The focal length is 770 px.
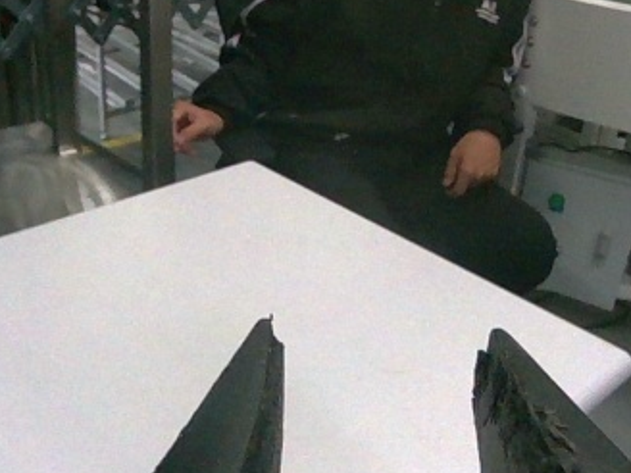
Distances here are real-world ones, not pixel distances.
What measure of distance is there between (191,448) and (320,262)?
65.1 cm

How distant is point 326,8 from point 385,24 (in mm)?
111

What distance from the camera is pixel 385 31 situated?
1370mm

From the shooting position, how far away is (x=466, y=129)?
140.8 cm

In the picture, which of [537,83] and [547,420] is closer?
[547,420]

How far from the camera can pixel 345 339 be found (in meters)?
0.625

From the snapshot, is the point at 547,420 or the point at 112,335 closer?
the point at 547,420

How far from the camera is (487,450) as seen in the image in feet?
0.312

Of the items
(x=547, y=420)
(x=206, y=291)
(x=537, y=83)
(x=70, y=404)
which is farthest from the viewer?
(x=537, y=83)

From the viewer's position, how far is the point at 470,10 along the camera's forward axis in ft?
4.569

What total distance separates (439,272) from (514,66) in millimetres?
941

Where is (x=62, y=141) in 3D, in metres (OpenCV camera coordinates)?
(-0.514, -0.193, 1.548)

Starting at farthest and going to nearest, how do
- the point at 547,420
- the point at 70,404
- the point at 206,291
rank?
the point at 206,291, the point at 70,404, the point at 547,420

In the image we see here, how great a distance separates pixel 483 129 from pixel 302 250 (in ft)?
2.436

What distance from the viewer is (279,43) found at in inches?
55.71

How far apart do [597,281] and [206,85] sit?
0.967 m

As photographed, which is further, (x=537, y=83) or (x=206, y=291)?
(x=537, y=83)

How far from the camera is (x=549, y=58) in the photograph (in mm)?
1536

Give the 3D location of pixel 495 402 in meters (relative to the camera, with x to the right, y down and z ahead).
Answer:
(0.020, 0.019, 0.090)

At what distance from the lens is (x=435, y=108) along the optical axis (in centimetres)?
140.4

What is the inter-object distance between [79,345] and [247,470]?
21.98 inches

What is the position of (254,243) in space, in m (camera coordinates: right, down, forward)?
(-0.060, 0.006, 0.754)

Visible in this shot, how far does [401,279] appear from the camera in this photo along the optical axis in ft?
2.315
